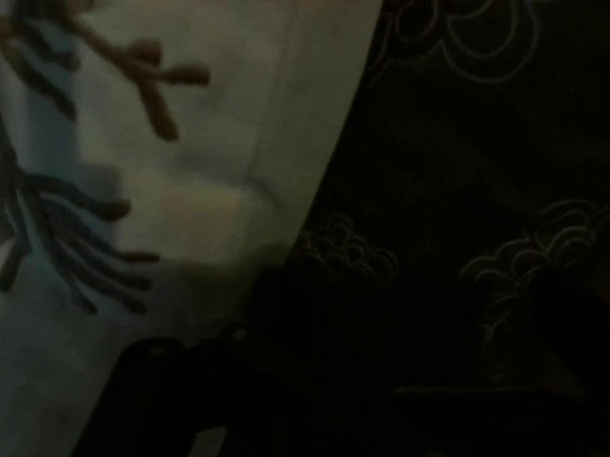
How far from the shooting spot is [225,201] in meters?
0.14

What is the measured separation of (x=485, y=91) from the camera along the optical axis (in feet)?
0.43

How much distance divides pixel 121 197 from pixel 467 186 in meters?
0.10

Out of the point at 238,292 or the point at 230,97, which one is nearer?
the point at 230,97

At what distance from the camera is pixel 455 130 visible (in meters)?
0.14

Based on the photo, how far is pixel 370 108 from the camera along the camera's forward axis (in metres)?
0.14

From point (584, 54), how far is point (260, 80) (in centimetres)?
8.9

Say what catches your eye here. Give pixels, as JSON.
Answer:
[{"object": "white pillow", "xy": [169, 158]}]

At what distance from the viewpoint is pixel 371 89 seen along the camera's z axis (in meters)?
0.14

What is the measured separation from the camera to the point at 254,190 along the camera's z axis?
134 millimetres

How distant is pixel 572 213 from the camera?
0.14m

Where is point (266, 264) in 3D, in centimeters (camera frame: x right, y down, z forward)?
(-1.2, 1.2, 15.1)

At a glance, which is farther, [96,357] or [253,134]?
[96,357]

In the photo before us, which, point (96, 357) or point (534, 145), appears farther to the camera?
point (96, 357)

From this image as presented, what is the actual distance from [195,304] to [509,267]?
0.335 ft

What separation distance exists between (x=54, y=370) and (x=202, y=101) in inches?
4.16

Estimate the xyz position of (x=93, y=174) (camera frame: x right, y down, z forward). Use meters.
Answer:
(-0.059, -0.015, 0.134)

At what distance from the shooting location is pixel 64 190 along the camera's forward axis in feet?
0.45
